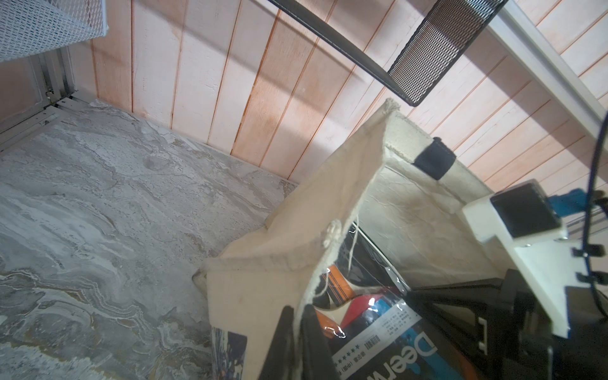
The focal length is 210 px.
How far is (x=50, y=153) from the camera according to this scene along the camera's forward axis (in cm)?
27.2

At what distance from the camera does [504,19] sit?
0.270 meters

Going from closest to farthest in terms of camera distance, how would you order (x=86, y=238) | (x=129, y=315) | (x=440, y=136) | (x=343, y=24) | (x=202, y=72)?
(x=129, y=315) → (x=86, y=238) → (x=343, y=24) → (x=202, y=72) → (x=440, y=136)

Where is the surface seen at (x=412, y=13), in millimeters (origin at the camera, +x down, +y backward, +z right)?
(-236, -298, 159)

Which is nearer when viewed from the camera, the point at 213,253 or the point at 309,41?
the point at 213,253

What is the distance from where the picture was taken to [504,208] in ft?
0.454

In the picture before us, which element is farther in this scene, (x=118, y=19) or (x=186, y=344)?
(x=118, y=19)

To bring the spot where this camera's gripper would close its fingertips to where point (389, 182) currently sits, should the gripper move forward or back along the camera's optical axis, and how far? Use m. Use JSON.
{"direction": "forward", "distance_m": 0.112}

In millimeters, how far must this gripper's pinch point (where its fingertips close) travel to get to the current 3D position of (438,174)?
177

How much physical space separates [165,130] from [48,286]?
266 millimetres

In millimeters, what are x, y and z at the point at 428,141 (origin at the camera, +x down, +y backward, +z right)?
(-40, -178, 108)

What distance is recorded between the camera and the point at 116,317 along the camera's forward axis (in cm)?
20.8

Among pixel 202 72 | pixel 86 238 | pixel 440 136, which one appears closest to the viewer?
pixel 86 238

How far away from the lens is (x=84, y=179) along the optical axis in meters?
0.272

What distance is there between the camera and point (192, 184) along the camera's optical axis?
1.125 ft

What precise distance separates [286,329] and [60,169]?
358 mm

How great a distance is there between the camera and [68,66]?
343 millimetres

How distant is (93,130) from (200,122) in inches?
6.01

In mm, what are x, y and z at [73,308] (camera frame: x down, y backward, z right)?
(101, -198, -211)

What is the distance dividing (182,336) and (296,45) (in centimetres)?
38.9

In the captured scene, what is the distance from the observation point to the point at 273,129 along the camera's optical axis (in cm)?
41.2

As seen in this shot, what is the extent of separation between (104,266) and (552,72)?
62.9 cm

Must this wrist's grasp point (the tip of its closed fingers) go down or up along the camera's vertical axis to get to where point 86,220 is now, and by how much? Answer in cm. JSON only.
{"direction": "up", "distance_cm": 2.2}

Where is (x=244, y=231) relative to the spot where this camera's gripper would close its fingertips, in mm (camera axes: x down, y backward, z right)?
(5, -238, -86)

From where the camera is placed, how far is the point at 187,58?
1.110 feet

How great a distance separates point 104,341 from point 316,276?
0.235 meters
